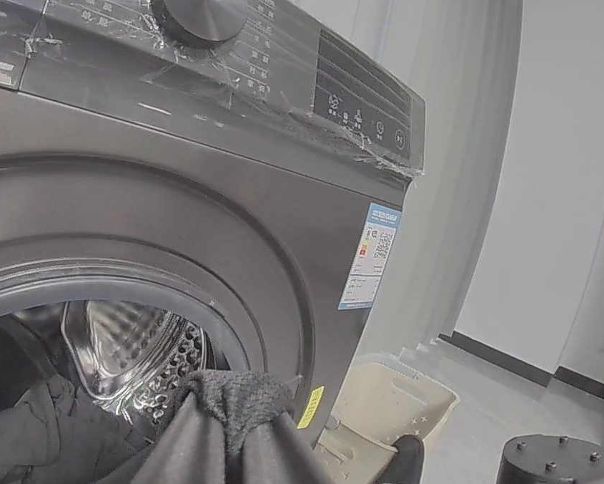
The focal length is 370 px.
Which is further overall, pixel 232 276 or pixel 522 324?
pixel 522 324

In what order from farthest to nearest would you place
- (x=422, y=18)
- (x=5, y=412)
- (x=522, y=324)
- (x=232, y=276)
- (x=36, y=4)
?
(x=522, y=324)
(x=422, y=18)
(x=5, y=412)
(x=232, y=276)
(x=36, y=4)

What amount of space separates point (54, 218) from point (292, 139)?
0.571ft

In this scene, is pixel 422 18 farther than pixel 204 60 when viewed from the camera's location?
Yes

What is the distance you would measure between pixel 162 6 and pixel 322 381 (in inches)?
15.22

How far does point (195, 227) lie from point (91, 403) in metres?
0.462

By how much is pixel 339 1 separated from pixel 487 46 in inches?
50.89

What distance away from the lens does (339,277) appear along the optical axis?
0.369 metres

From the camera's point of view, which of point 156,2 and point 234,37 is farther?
point 234,37

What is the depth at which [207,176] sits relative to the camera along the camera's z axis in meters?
0.233

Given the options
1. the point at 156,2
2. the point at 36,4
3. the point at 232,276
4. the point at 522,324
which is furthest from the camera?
the point at 522,324

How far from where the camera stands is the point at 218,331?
0.288 meters

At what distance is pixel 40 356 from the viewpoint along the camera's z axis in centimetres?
45.6

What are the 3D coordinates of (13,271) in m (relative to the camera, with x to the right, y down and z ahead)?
(-0.162, 0.022, 0.173)

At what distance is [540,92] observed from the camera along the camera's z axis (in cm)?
217.6

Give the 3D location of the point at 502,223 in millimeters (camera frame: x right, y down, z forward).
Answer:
(1273, -91, 2287)

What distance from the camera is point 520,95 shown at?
225.7 cm

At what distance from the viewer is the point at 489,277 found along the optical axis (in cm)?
230.9

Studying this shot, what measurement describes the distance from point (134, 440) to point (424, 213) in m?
1.460

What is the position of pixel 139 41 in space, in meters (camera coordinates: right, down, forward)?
(-0.084, -0.106, 0.167)

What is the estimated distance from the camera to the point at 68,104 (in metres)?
0.158

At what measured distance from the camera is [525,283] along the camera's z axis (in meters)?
2.170

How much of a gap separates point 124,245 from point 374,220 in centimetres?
24.8
